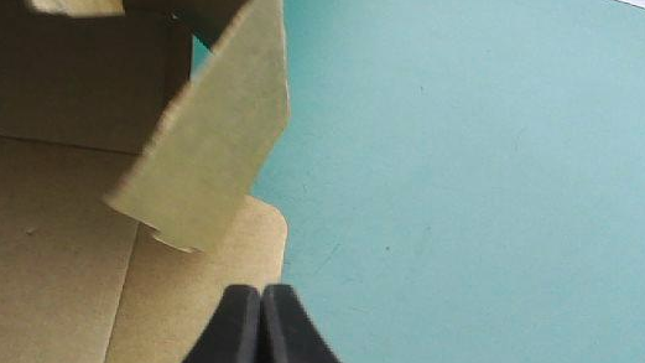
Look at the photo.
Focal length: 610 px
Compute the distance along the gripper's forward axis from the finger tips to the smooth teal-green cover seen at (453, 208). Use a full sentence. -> The remaining forward travel before the fingers are even with the smooth teal-green cover seen at (453, 208) is 319 millimetres.
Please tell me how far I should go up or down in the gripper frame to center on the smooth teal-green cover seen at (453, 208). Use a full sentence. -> The gripper's vertical error to the smooth teal-green cover seen at (453, 208), expressed in its own frame, is 120 millimetres down.
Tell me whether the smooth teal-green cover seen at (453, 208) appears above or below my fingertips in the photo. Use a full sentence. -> The smooth teal-green cover seen at (453, 208) appears above the fingertips in the photo.
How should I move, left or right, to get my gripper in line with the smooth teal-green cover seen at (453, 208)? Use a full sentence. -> Aligning the TCP with the smooth teal-green cover seen at (453, 208) requires a shift to the right.
